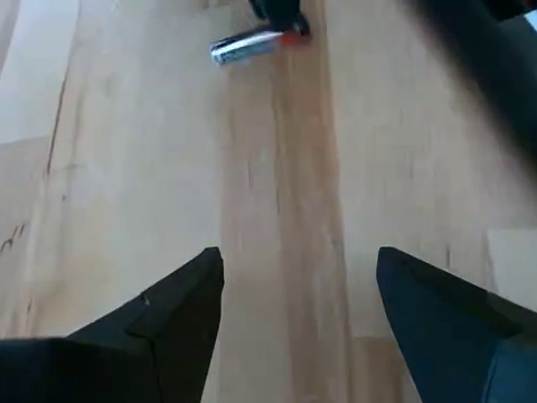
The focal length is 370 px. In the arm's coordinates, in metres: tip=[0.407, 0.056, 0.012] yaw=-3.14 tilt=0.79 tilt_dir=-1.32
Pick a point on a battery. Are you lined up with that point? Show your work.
Battery: pixel (244, 45)
Going straight down, the gripper lands at: (313, 275)
Offset right in the image ≈ -0.026 m
Offset up in the image ≈ 0.102 m
Image right, in the arm's axes = (cos(yaw), sin(yaw)) = (cos(-3.14), sin(-3.14)) = (-1.000, -0.002)
Image up, in the arm's axes = (-sin(yaw), cos(yaw)) = (0.002, -1.000)
Move = offset right × image right + offset up × image up = -0.026 × (-1.000, -0.002) + 0.102 × (0.002, -1.000) = (0.026, -0.102) m
Goal = tip + move = (0.407, 0.056) + (0.026, -0.102) = (0.433, -0.046) m
Length of the move = √(0.026² + (-0.102)²) = 0.105 m
Lined up (within 0.02 m)? 0.105 ≥ 0.02, so no
